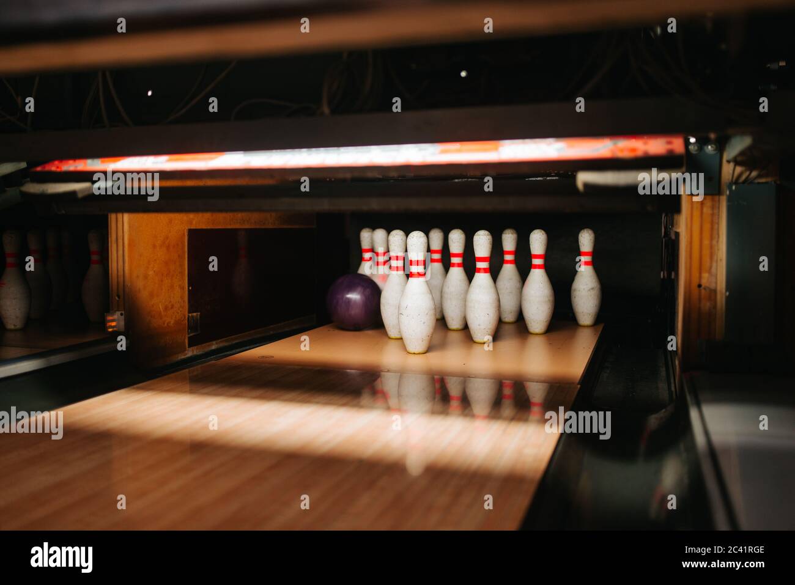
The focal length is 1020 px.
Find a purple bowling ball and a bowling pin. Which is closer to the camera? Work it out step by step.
Purple bowling ball: pixel (354, 302), depth ~ 387.5 cm
Bowling pin: pixel (417, 299), depth ~ 335.0 cm
Compare the depths: 335.0 < 387.5
Closer to the camera: bowling pin
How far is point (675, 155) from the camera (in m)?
1.97
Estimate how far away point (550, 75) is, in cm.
235.7
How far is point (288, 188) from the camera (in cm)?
229.6
